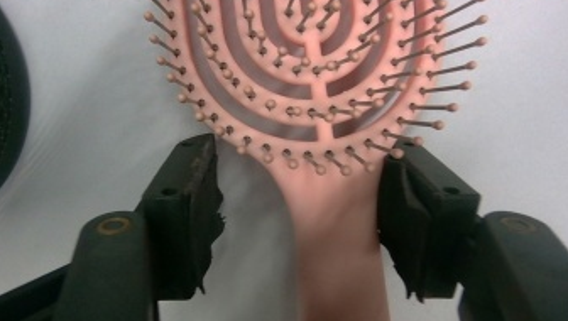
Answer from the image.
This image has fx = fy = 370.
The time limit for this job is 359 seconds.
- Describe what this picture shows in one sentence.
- A pink hairbrush with ball-tipped bristles lies on a pale surface, with its handle between the two black jaws of a gripper.
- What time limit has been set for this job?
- The time limit is 359 seconds.
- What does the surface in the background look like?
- A plain, pale grey-white surface
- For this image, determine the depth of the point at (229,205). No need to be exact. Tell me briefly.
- About 11 centimetres.
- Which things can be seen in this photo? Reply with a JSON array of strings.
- ["pink hairbrush", "black gripper jaws", "dark rounded object at the left edge"]
